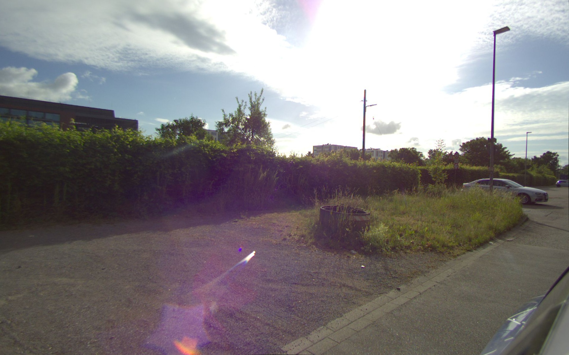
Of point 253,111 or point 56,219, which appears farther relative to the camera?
point 253,111

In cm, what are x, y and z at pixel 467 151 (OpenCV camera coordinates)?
(4192, -492, 6593)

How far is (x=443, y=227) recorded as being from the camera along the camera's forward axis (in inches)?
302

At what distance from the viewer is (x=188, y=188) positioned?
30.3 feet

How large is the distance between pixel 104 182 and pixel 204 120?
1283 centimetres

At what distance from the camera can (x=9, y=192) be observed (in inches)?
261

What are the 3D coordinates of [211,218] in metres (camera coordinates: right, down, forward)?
(-1.81, 1.12, 7.66)

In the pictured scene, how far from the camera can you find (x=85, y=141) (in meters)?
7.62

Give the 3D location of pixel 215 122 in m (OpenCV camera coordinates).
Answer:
(-3.78, -2.89, 16.97)

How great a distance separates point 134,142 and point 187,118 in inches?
474

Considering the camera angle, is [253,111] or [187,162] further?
[253,111]

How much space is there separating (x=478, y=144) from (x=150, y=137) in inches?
2754

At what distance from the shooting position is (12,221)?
631cm

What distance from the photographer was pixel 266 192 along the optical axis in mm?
10408

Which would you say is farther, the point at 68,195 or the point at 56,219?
the point at 68,195

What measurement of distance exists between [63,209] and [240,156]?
534cm

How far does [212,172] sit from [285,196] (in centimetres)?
288

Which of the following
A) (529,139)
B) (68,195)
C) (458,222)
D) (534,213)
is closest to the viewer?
(68,195)

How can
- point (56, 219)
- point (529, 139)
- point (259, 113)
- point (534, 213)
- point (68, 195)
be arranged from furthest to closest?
point (529, 139)
point (259, 113)
point (534, 213)
point (68, 195)
point (56, 219)

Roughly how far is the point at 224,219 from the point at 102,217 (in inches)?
115

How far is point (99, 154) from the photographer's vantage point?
7605mm

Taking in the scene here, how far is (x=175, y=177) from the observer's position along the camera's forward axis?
29.8 feet

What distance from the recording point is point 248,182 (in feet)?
33.6
